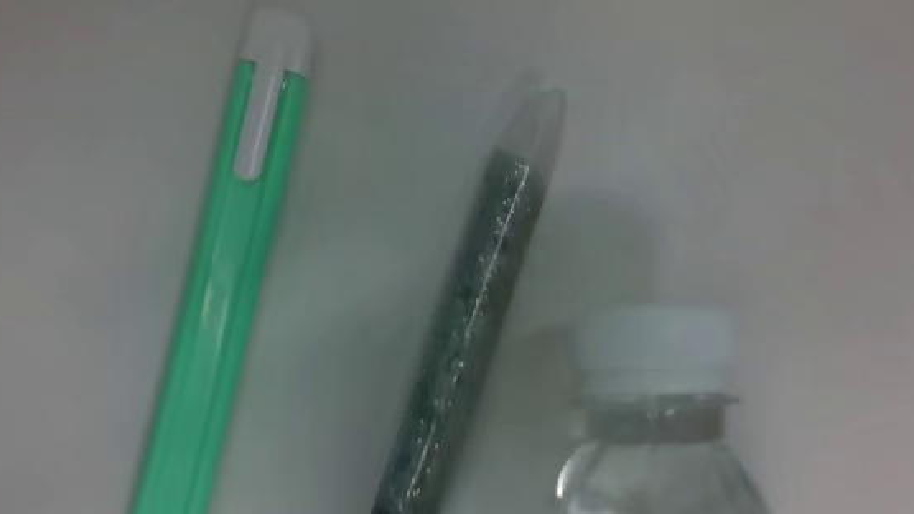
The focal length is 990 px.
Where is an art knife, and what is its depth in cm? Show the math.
Location: (208, 331)
Edges: (181, 299), (253, 316)
Apparent size = √((253 - 181)² + (316 - 299)²) = 74 px
Actual size ≈ 1.6 cm
Depth = focal length · actual size / apparent size = 990 · 1.6 / 74 = 21.4 cm
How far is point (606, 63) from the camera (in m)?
0.231
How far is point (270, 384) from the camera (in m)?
0.222
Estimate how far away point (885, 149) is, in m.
0.235
